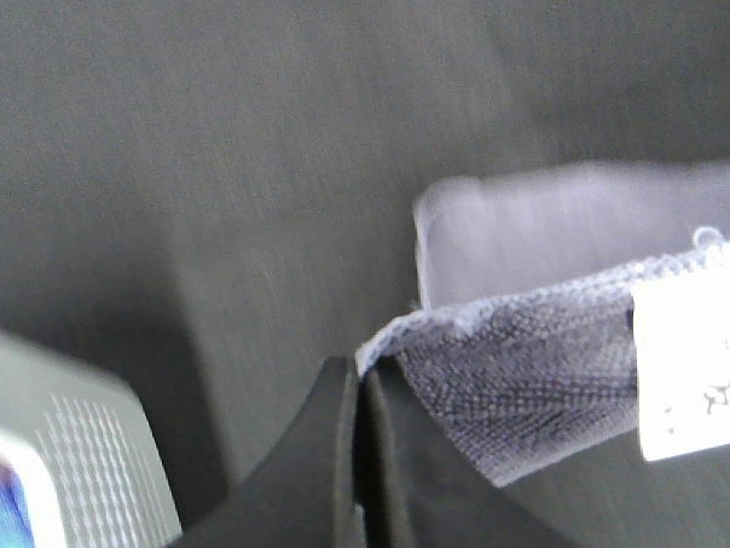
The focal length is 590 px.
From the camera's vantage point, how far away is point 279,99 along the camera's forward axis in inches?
18.58

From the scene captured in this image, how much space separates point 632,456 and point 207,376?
27.3cm

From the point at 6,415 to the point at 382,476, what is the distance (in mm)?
202

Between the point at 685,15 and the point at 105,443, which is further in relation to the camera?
the point at 685,15

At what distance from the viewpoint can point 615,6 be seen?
468mm

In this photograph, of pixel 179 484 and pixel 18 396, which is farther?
pixel 179 484

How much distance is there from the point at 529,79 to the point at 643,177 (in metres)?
0.112

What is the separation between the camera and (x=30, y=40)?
517mm

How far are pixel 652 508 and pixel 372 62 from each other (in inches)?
14.34

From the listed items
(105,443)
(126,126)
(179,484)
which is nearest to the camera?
(105,443)

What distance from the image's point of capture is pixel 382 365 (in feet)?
0.365

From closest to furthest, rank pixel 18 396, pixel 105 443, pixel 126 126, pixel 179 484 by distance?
pixel 18 396
pixel 105 443
pixel 179 484
pixel 126 126

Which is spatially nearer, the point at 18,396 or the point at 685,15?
the point at 18,396

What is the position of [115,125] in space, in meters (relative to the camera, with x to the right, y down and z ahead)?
(-0.203, -0.121, 0.479)

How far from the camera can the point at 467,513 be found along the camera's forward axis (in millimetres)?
69

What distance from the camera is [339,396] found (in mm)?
99

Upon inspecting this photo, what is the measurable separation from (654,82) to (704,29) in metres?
0.063

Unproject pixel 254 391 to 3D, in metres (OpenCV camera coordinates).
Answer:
(-0.074, 0.078, 0.402)

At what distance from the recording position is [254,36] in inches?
19.42

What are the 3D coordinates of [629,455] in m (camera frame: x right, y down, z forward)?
(0.158, 0.108, 0.369)

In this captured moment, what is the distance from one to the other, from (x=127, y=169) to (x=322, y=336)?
8.20 inches

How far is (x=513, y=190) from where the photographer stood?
0.427 m

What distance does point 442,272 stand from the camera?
41.2 centimetres
